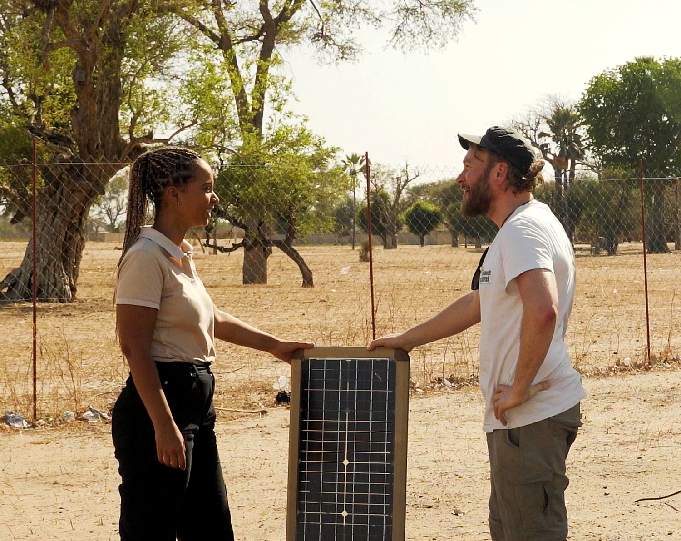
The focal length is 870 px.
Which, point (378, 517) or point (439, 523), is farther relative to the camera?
point (439, 523)

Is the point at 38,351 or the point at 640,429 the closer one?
the point at 640,429

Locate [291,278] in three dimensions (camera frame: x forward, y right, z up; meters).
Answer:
(28.81, -1.63, -0.26)

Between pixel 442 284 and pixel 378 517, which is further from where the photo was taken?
pixel 442 284

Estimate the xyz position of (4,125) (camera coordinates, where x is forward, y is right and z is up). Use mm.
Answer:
(23047, -8886, 3840)

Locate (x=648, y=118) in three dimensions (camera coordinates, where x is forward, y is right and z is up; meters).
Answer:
(53.47, 18.86, 9.30)

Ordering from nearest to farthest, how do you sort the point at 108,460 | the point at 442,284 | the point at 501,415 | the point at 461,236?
the point at 501,415
the point at 108,460
the point at 442,284
the point at 461,236

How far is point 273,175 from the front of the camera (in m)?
22.1

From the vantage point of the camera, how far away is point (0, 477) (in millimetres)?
6117

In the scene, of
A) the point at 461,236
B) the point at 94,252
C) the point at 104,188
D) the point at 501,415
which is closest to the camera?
the point at 501,415

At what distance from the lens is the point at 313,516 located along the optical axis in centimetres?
344

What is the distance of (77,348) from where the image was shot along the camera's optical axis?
13.0 m

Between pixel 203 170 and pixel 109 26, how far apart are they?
18318 mm

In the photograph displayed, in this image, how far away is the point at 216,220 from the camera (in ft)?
68.2

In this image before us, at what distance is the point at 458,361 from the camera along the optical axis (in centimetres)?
1063

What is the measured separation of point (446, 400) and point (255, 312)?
32.2 feet

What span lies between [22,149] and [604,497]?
904 inches

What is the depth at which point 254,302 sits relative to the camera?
20.0 metres

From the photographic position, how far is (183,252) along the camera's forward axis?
3139 mm

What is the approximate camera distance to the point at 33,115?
23.2m

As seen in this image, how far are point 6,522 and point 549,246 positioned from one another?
12.4 feet

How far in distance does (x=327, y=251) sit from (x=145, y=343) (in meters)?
46.5

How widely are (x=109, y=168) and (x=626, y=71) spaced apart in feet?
140
